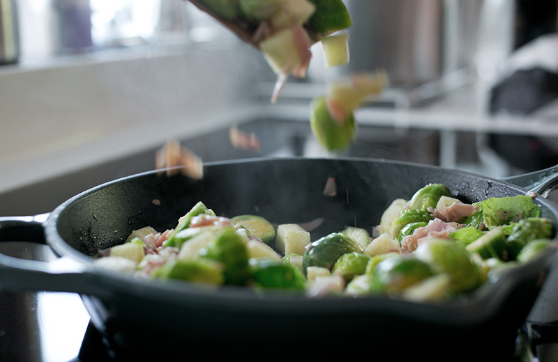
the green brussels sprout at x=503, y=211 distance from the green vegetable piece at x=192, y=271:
190 mm
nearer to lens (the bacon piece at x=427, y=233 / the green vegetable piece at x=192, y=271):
the green vegetable piece
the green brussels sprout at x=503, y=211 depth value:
430 mm
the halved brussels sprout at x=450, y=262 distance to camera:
350 mm
